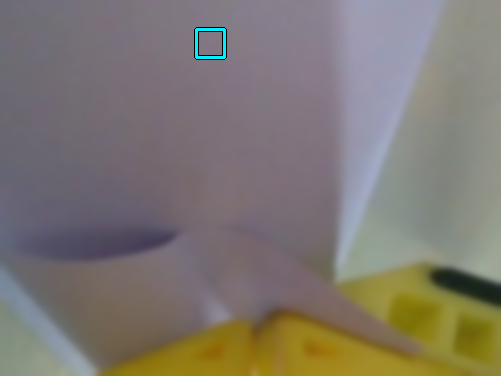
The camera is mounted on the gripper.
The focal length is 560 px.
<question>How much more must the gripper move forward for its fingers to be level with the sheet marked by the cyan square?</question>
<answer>1.3 centimetres</answer>
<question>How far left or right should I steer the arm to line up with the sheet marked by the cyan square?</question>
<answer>left: 0.8 centimetres</answer>
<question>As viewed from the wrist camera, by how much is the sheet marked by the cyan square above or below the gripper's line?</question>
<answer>up: 4.9 centimetres</answer>
